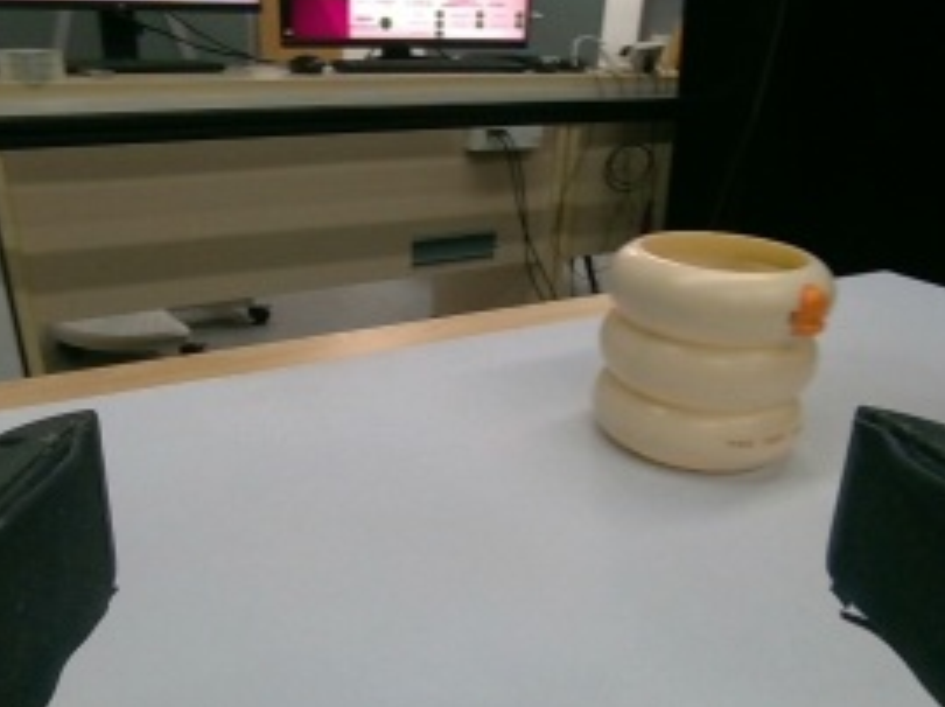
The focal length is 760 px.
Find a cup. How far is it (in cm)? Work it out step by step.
Location: (705, 348)
Opposite edges: (605, 328), (813, 374)
Apparent size = √((813 - 605)² + (374 - 328)²) = 213 px
Actual size ≈ 9.6 cm
Distance = focal length · actual size / apparent size = 760 · 9.6 / 213 = 34.3 cm
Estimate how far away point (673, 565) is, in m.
0.304
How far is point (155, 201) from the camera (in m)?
1.402
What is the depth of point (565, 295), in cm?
183.5
